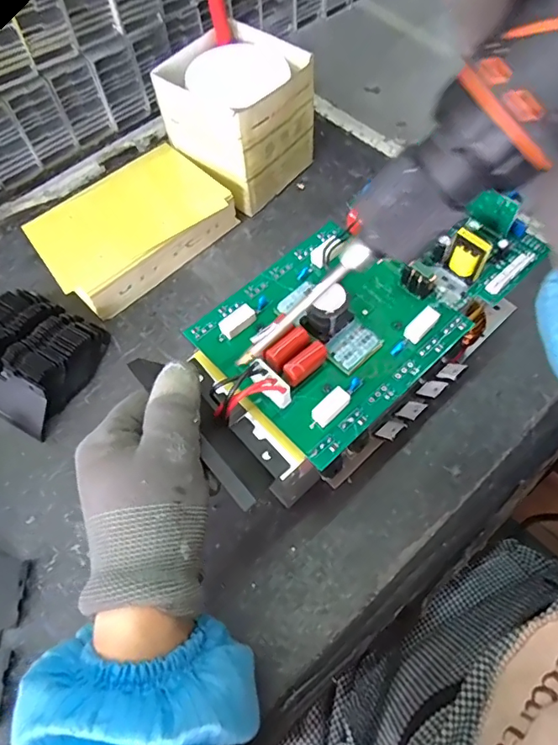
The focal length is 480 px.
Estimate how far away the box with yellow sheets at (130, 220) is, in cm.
45.9
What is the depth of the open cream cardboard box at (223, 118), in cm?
48.0
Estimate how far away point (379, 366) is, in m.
0.282
